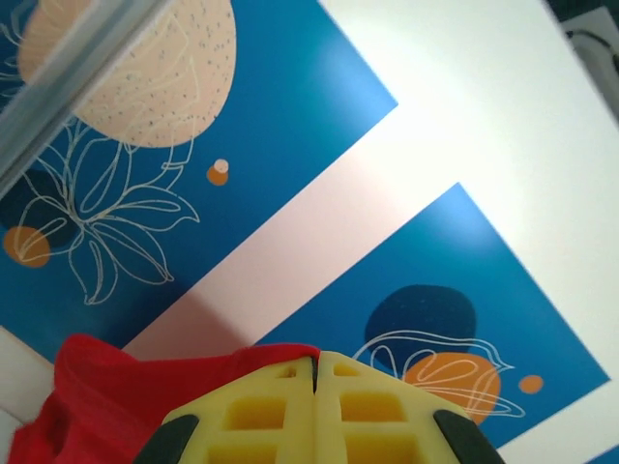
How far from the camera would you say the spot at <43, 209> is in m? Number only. 0.488
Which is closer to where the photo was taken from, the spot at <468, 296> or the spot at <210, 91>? spot at <210, 91>
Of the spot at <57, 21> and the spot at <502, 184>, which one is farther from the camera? spot at <502, 184>
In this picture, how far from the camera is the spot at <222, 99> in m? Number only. 0.445
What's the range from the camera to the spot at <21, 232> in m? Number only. 0.498
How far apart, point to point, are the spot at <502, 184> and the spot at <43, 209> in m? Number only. 0.592
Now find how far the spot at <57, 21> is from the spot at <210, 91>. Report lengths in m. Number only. 0.155
